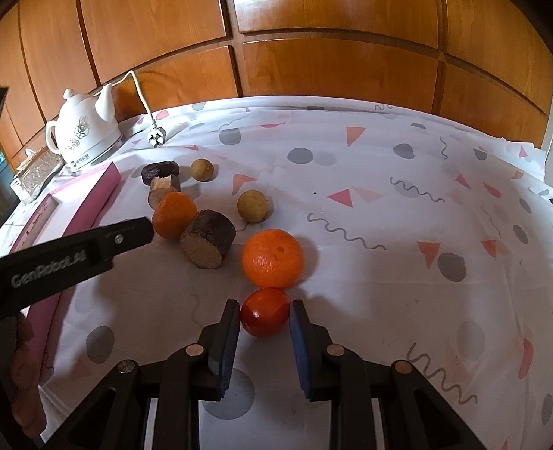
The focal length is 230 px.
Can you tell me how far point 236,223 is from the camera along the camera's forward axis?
0.634 feet

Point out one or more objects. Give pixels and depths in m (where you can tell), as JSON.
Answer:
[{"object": "tissue box", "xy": [36, 172]}, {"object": "orange", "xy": [271, 258], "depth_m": 0.126}, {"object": "small red tomato", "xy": [265, 311], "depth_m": 0.111}]

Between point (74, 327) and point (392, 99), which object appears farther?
point (392, 99)

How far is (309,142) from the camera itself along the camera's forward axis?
277 mm

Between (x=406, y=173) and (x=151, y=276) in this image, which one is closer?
(x=151, y=276)

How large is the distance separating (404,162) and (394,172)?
0.106 ft

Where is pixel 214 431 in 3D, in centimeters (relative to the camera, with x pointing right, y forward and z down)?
(-3.1, 8.0, 10.7)

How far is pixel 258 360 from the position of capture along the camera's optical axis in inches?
4.41

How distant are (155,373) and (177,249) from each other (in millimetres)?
126

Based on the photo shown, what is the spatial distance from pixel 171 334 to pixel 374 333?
5.00 inches

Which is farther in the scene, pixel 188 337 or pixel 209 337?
pixel 188 337

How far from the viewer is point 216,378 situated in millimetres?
61

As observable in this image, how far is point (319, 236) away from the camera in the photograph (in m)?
0.18

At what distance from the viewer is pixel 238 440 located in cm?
7.7

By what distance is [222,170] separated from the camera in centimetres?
25.3

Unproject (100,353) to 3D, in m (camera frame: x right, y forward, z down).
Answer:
(-0.124, 0.107, 0.088)

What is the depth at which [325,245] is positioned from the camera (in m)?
0.17

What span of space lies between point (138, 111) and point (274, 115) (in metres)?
0.35
